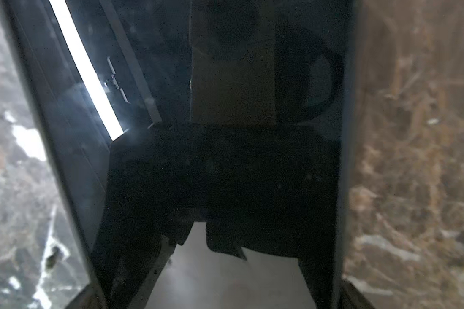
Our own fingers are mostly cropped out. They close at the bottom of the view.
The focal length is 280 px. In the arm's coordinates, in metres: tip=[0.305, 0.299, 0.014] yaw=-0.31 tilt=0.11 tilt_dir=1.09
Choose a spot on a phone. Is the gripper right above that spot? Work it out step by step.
Phone: pixel (179, 60)
Where the gripper would land: (217, 287)
Error right in the picture ≈ -0.010 m
Error up in the picture ≈ 0.071 m
Picture right, in the arm's axes = (cos(yaw), sin(yaw)) = (cos(-0.31), sin(-0.31)) = (0.952, -0.305)
Picture up, in the arm's axes = (-sin(yaw), cos(yaw)) = (0.305, 0.952)
Move = error right × picture right + error up × picture up = -0.010 × (0.952, -0.305) + 0.071 × (0.305, 0.952) = (0.012, 0.071) m
Target = tip + move = (0.305, 0.299) + (0.012, 0.071) = (0.317, 0.370) m
Length of the move = √(0.012² + 0.071²) = 0.072 m
Lined up (within 0.02 m)? 0.072 ≥ 0.02, so no
